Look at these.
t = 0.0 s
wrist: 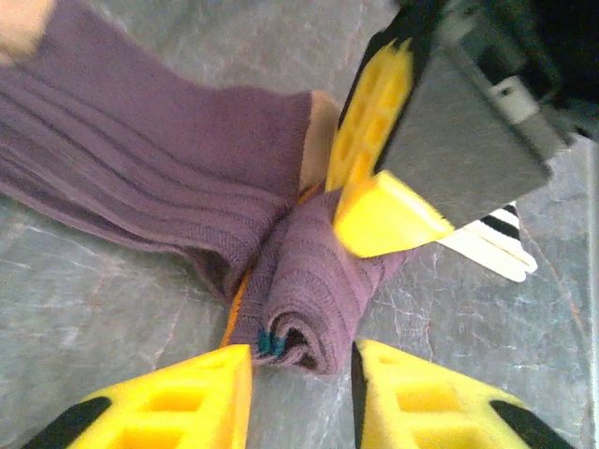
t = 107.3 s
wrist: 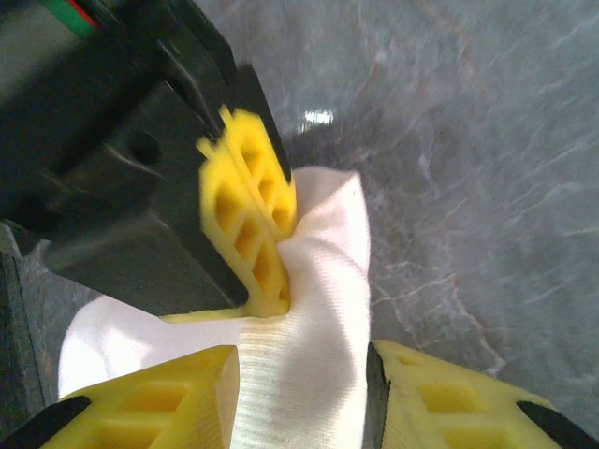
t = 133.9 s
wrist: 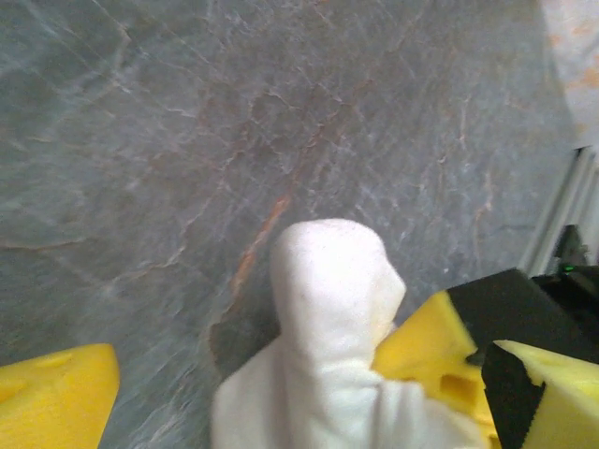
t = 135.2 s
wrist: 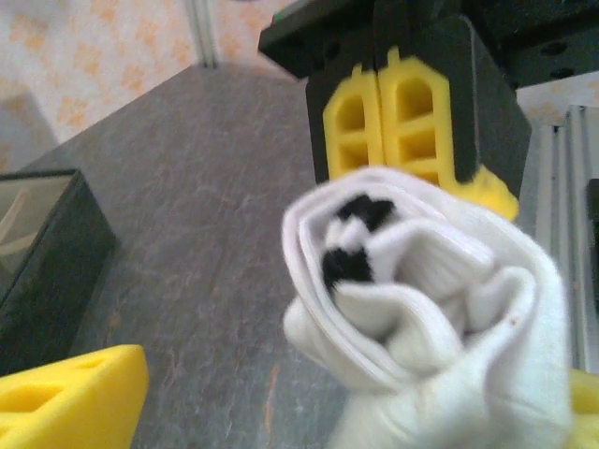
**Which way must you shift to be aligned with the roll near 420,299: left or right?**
Right

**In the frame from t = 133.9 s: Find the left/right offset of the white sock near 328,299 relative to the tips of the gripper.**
Right by 9 mm

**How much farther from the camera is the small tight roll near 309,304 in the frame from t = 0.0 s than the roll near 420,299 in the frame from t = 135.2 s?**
42 mm

